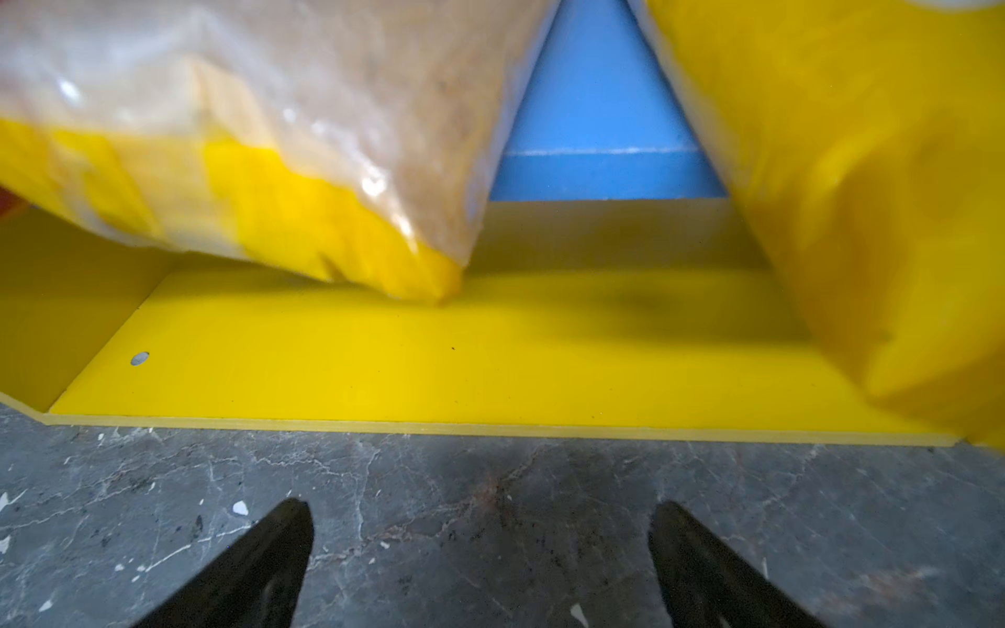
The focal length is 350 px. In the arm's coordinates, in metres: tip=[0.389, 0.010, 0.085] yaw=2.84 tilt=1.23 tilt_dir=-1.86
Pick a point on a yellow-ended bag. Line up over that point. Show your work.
Yellow-ended bag: at (272, 190)
Going straight down, the gripper lands at: (477, 514)
Error right in the picture ≈ -0.021 m
Error up in the picture ≈ 0.010 m
Picture right, in the arm's axes = (cos(yaw), sin(yaw)) = (cos(2.84), sin(2.84)) = (-0.955, 0.297)
Picture up, in the arm's axes = (-sin(yaw), cos(yaw)) = (-0.297, -0.955)
Move = error right × picture right + error up × picture up = -0.021 × (-0.955, 0.297) + 0.010 × (-0.297, -0.955) = (0.017, -0.016) m
Goal = tip + move = (0.389, 0.010) + (0.017, -0.016) = (0.406, -0.006) m
Distance to move = √(0.017² + (-0.016)²) = 0.023 m
Already lined up (within 0.02 m)? 0.023 ≥ 0.02, so no
